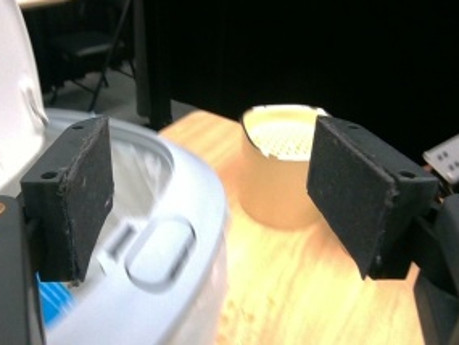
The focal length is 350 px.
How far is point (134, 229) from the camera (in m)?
0.172
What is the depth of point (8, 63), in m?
0.235
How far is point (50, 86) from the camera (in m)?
2.372
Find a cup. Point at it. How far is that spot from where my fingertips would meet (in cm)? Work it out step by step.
Where the fingertips would meet: pixel (219, 157), depth: about 11.2 cm
Cup: pixel (279, 124), depth: about 54.4 cm
Forward = object depth - fingertip depth = 54.4 - 11.2 = 43.2 cm
Right of the fingertips: about 13.1 cm
Down from the fingertips: about -4.4 cm
Total distance = sqrt(forward^2 + right^2 + down^2) = sqrt(43.2^2 + 13.1^2 + (-4.4)^2) = 45.4 cm
